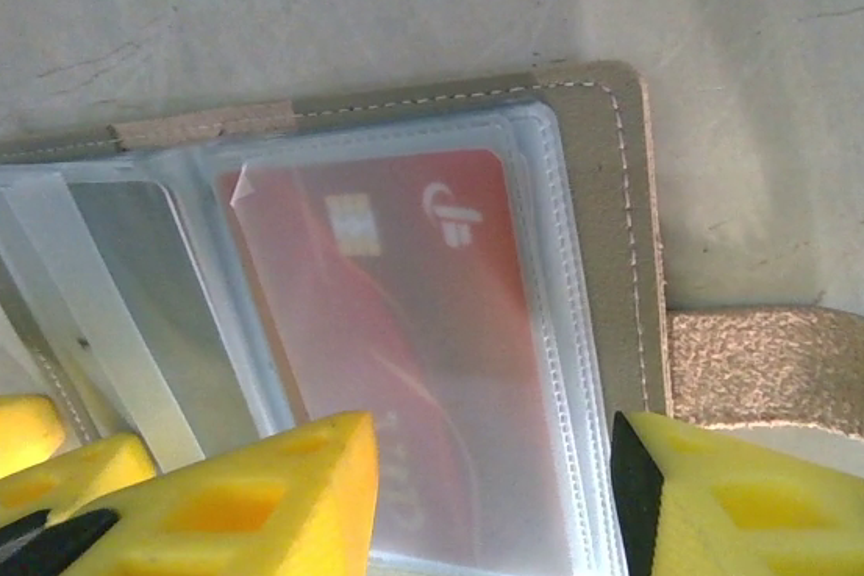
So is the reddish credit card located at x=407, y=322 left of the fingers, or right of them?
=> For alignment with the reddish credit card located at x=407, y=322, the direction of travel is left.
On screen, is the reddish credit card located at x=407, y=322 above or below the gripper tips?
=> The reddish credit card located at x=407, y=322 appears above the gripper tips in the shot.
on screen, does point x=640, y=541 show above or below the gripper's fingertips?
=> In the image, point x=640, y=541 is below the gripper's fingertips.
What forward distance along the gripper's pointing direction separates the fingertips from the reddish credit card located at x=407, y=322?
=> Along where the gripper points, the separation between its tips and the reddish credit card located at x=407, y=322 is 20mm.
